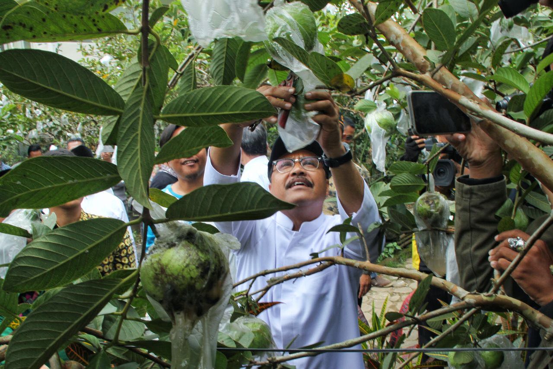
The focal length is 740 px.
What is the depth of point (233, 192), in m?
1.028
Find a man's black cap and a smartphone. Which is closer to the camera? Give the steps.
Man's black cap: at (283, 151), depth ~ 224.5 cm
Smartphone: at (434, 114), depth ~ 148.8 cm
Compare the depths: 148.8 < 224.5
Answer: smartphone
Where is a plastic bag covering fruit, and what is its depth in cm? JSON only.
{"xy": [198, 283], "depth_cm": 105.4}
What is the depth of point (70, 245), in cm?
104.0
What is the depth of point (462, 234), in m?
1.733
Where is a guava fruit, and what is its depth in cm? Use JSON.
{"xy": [185, 274], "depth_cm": 104.9}
